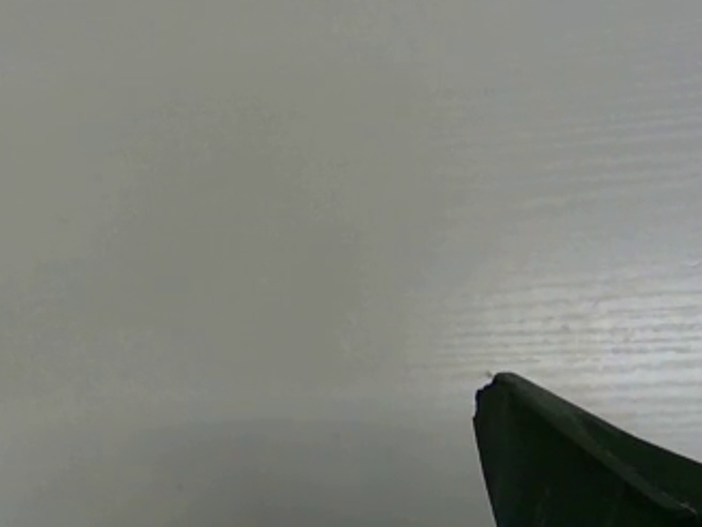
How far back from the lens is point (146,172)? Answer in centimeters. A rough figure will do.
33

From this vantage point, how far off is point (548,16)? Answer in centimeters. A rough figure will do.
31

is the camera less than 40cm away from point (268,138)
yes

